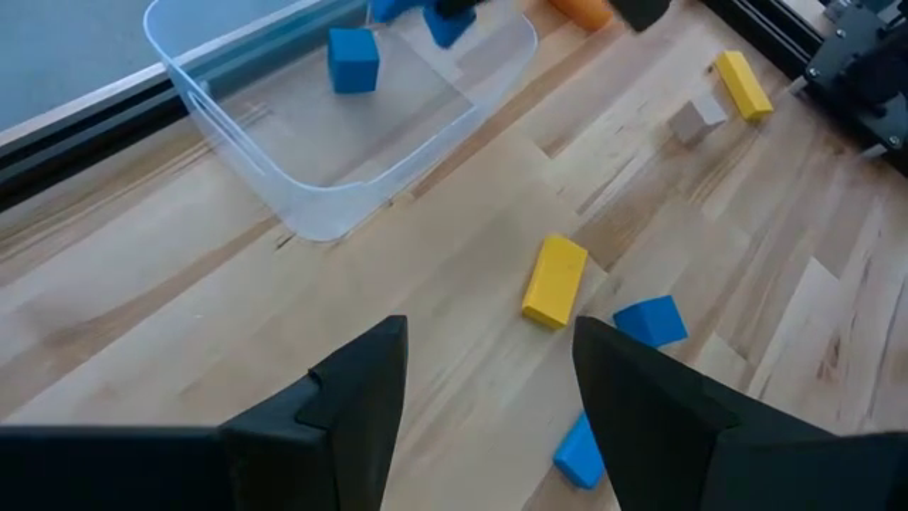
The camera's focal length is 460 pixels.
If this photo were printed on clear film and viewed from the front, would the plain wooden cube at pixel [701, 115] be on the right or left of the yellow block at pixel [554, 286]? right
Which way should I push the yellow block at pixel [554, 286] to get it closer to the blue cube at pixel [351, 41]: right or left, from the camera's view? left
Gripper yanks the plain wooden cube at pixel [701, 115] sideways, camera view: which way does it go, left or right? left
